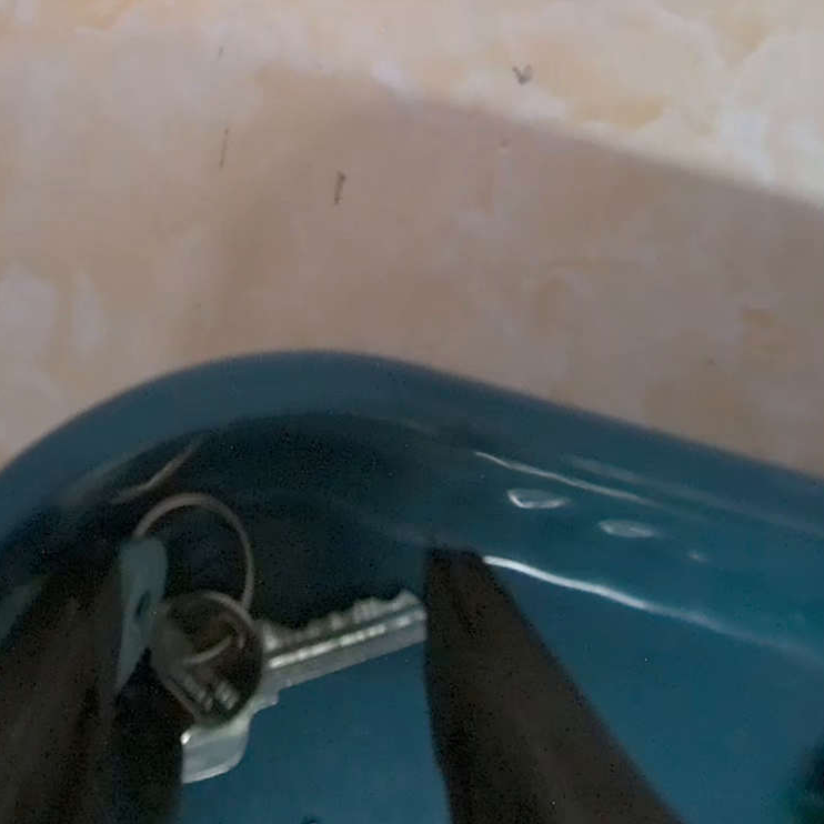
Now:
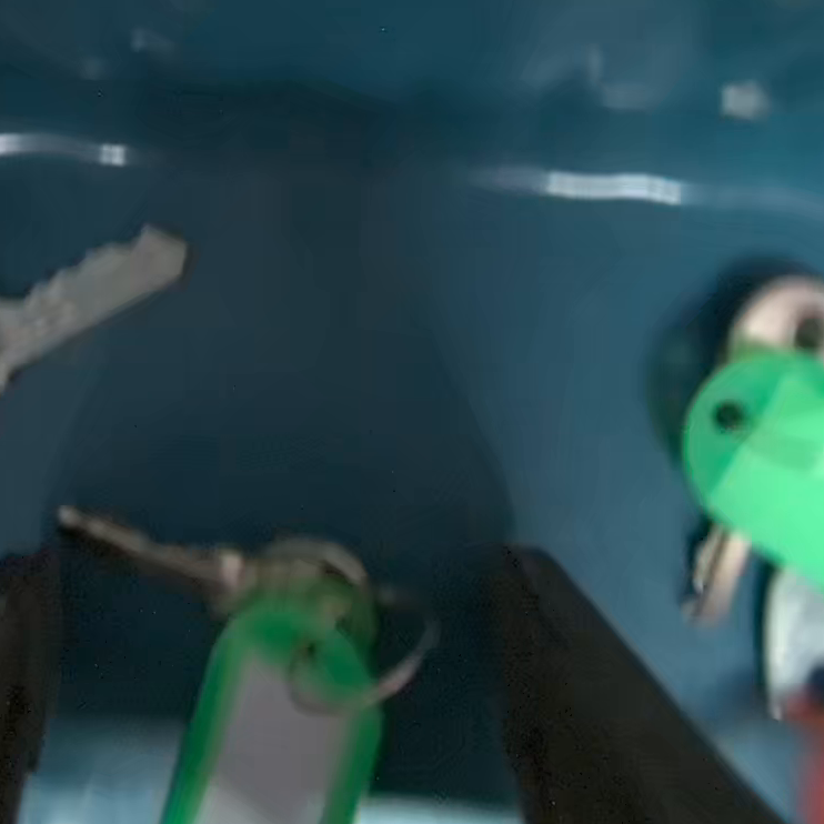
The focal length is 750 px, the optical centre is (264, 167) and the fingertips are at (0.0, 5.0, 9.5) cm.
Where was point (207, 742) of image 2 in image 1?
out of view
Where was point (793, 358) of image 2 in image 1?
out of view
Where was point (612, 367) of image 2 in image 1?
[756, 794]
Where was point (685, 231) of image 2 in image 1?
[807, 682]
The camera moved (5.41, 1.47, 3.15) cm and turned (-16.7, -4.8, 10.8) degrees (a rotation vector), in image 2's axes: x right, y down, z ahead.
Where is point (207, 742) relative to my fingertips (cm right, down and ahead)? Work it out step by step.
Match in image 1: out of view, so can't triangulate
Depth: about 8.6 cm
Right of the camera: about -0.7 cm
Down from the camera: about 6.2 cm
From the fingertips = (right, down, depth) - fingertips = (-0.7, 6.2, 8.6) - (0.0, 5.0, 9.5) = (-0.7, 1.2, -0.9) cm
If I closed now, would that point be between the fingertips? yes
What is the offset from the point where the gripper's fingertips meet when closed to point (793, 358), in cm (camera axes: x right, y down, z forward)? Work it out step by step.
Match in image 1: out of view, so can't triangulate
Depth: about 9.0 cm
Right of the camera: about 6.3 cm
Down from the camera: about 2.1 cm
From the fingertips = (right, down, depth) - fingertips = (6.3, 2.1, 9.0) - (0.0, 5.0, 9.5) = (6.3, -2.9, -0.5) cm
If I closed now, would that point be between the fingertips? no
